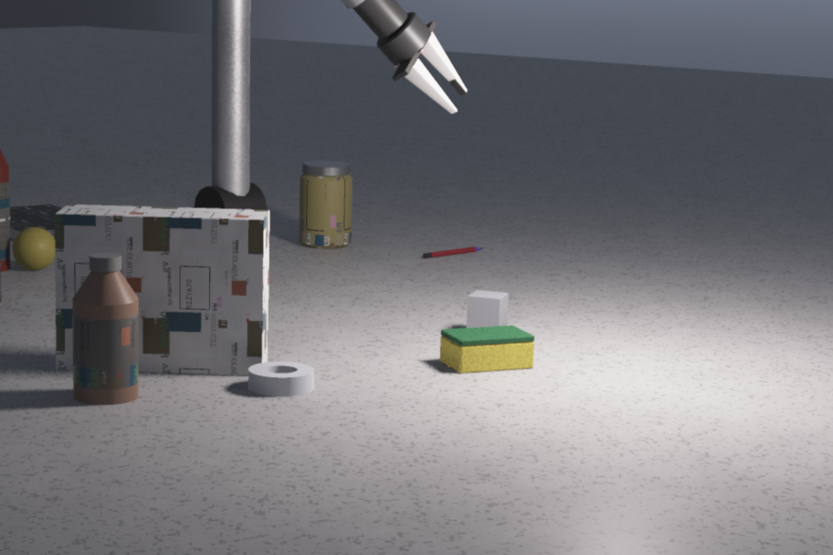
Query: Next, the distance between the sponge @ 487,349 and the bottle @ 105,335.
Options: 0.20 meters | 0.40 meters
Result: 0.40 meters
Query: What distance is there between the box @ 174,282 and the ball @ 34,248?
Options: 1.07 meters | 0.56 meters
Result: 0.56 meters
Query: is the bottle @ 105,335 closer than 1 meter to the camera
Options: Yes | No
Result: No
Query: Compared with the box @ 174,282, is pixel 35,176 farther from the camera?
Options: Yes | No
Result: Yes
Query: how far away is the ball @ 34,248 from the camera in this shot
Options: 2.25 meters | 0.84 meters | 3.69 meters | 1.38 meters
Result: 2.25 meters
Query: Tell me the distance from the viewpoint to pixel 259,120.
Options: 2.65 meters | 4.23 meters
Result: 4.23 meters
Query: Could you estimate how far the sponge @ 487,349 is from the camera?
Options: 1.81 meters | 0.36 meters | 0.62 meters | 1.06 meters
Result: 1.81 meters
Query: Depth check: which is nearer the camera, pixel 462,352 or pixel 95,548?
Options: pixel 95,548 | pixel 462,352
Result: pixel 95,548
